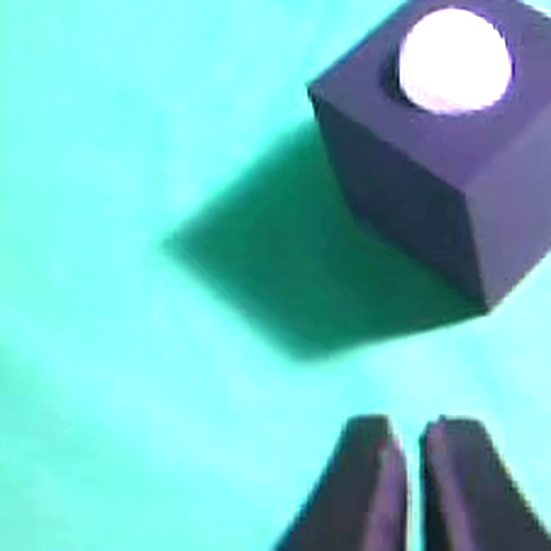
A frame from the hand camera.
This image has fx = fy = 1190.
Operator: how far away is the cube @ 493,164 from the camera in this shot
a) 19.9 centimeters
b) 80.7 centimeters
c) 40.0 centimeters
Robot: c) 40.0 centimeters
